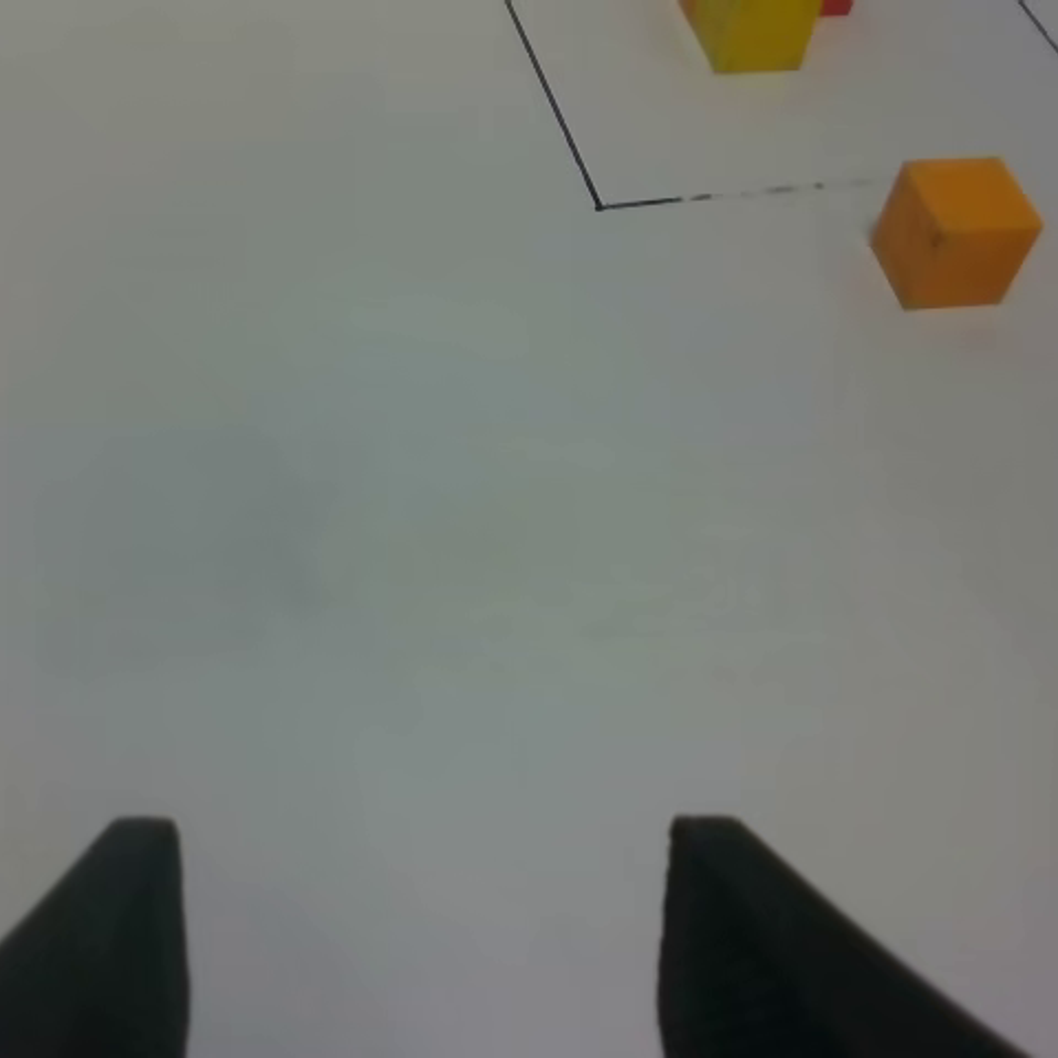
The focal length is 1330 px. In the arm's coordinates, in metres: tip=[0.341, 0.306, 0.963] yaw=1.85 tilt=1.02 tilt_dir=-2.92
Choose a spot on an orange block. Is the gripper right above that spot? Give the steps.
Orange block: at (957, 230)
Where the gripper would land: below the picture
Error right in the picture ≈ 0.222 m
Error up in the picture ≈ 0.329 m
Picture right, in the arm's axes = (cos(yaw), sin(yaw)) = (cos(1.85), sin(1.85)) = (-0.276, 0.961)
Picture up, in the arm's axes = (-sin(yaw), cos(yaw)) = (-0.961, -0.276)
Move = error right × picture right + error up × picture up = 0.222 × (-0.276, 0.961) + 0.329 × (-0.961, -0.276) = (-0.377, 0.123) m
Target = tip + move = (0.341, 0.306) + (-0.377, 0.123) = (-0.036, 0.429) m
Length of the move = √((-0.377)² + 0.123²) = 0.397 m
Lined up (within 0.02 m)? 0.397 ≥ 0.02, so no
